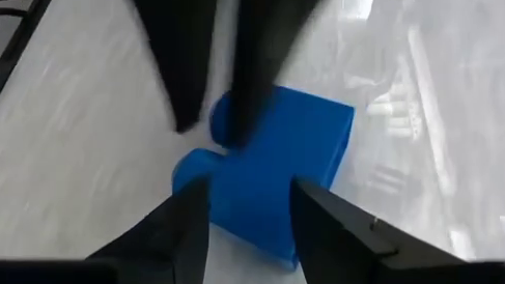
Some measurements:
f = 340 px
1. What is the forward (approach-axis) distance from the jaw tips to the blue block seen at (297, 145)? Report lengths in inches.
The blue block seen at (297, 145): 0.6 in.
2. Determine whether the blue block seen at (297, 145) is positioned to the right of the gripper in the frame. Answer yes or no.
Yes
